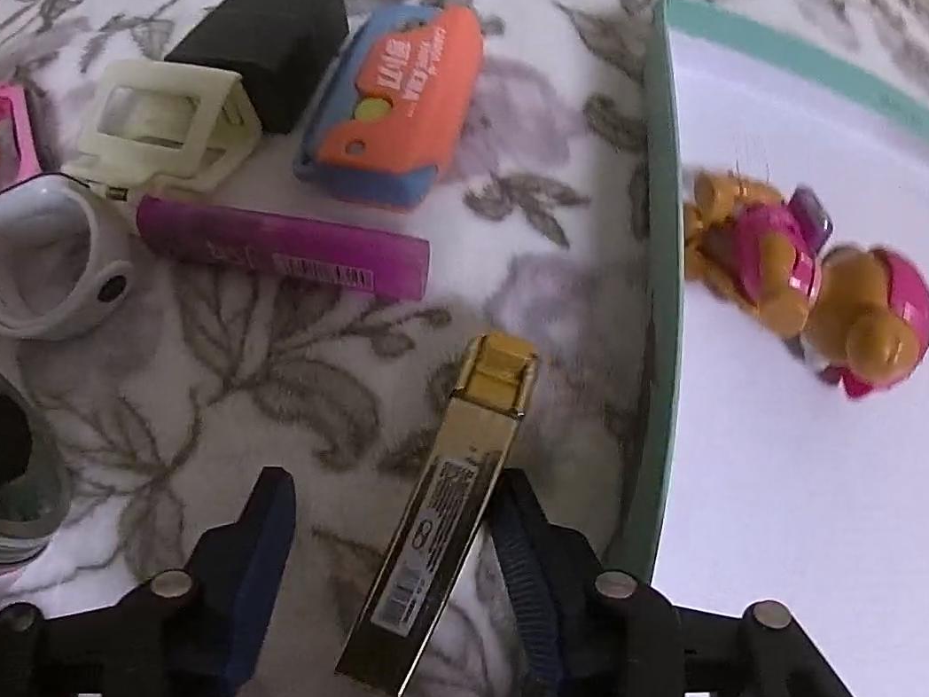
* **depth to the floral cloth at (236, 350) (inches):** 6
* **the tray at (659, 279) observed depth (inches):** 5
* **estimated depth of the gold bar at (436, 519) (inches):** 4
